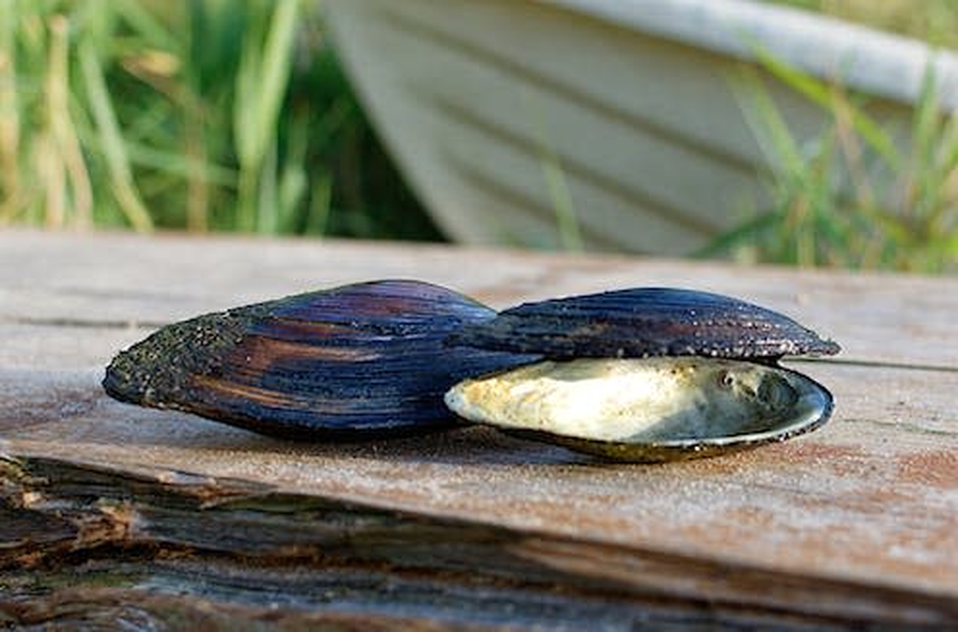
What depth would a depth sensor at the camera report for the dark mussel shell seen at x=315, y=362, in centimetres? Return JSON.
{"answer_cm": 41.5}
Measure the spot at pixel x=439, y=497 to the dark mussel shell seen at x=315, y=362, straight line. (Unit: centimetres) Return JSON.
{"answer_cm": 5.0}
How much distance lies between the spot at pixel x=58, y=534 and the spot at pixel x=526, y=370, point to point, in centimetres? Return JSON.
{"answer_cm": 9.1}
i need the depth for the spot at pixel x=279, y=385
(Unit: centimetres) Return JSON.
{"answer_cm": 41.0}
Please tell me the depth of the spot at pixel x=58, y=534 as seen from the camera. (Unit: centimetres) Return JSON.
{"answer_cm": 40.5}
Camera distance of the spot at pixel x=439, y=497, in centimetres? Return JSON.
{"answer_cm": 37.7}
Say the depth of the spot at pixel x=526, y=370. (Unit: centimetres) Return JSON.
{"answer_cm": 41.1}
